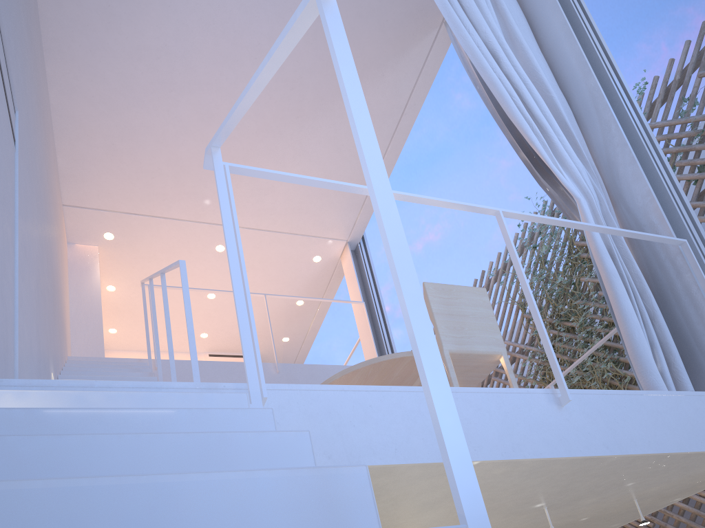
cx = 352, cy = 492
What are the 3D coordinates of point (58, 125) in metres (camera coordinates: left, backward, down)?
(1.44, -2.78, -1.80)

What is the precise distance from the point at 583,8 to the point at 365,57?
1.09 metres

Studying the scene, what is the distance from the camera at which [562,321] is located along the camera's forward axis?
424cm

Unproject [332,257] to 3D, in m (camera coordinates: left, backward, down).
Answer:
(0.14, -3.98, -1.65)

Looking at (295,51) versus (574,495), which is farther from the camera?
(295,51)

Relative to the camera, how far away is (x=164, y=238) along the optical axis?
11.6 feet

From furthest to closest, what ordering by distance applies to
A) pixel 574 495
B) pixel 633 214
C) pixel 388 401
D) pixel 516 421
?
pixel 633 214
pixel 574 495
pixel 516 421
pixel 388 401

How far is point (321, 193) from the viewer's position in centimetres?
346

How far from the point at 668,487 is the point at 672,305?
553 millimetres

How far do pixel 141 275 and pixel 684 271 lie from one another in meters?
3.30

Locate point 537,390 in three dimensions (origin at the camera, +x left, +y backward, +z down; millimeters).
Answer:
(-396, -1214, -216)

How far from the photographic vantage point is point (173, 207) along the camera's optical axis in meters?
3.35

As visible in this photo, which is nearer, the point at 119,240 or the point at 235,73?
the point at 235,73

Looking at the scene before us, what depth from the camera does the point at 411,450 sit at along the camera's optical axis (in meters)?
1.04

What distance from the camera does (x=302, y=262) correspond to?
3966 mm

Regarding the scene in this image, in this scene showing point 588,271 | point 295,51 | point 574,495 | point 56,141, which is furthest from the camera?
point 588,271

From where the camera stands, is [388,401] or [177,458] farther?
[388,401]

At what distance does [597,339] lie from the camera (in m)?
3.86

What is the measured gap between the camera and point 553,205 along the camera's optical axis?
14.4 feet

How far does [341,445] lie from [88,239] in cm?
326

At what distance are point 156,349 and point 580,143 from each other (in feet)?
5.85

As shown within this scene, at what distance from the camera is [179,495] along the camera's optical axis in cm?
39

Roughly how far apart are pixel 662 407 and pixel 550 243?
3430 millimetres
